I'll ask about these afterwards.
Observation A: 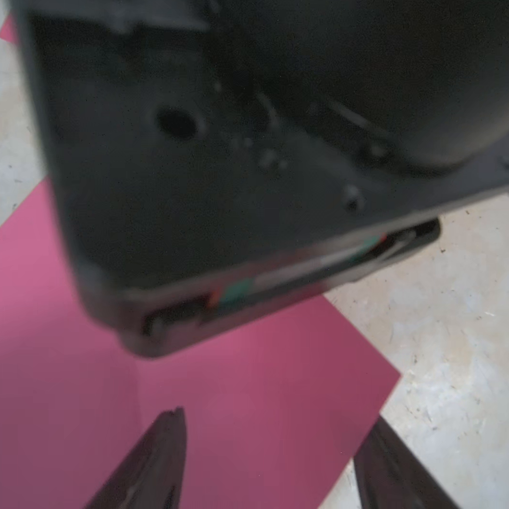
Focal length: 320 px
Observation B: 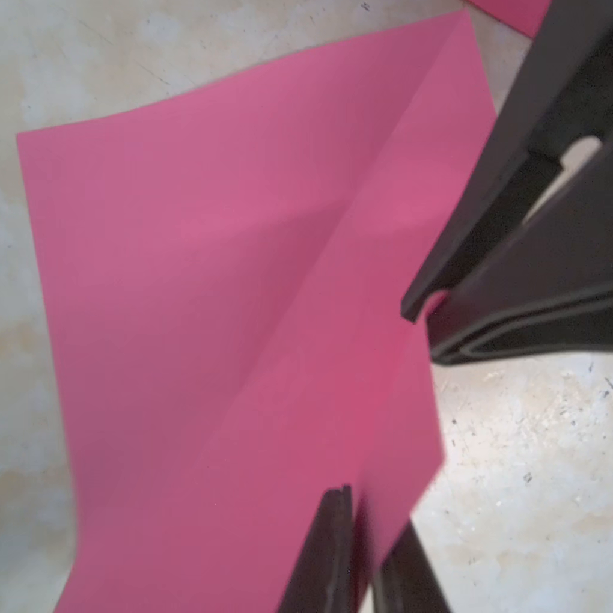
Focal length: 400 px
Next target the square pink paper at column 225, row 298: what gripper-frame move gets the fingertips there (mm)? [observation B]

47 mm left, then 5 mm up, then 74 mm forward

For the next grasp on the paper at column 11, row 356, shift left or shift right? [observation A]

left

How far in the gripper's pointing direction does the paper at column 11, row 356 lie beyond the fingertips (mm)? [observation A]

roughly 39 mm

